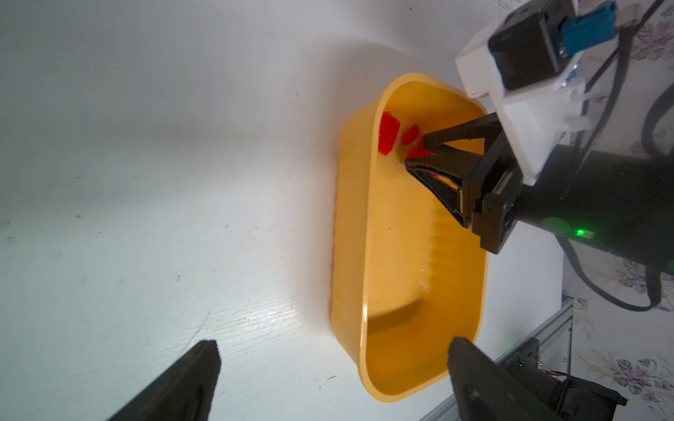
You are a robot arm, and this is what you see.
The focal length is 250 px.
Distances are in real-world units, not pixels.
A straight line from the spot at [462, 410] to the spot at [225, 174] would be 18.1 cm long.
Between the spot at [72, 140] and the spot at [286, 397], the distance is 23.4 cm.
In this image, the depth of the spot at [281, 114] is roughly 19.8 cm.
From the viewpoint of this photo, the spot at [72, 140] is 13.7 cm away.
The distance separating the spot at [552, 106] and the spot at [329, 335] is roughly 23.5 cm.
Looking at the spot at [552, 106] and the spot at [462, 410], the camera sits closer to the spot at [462, 410].
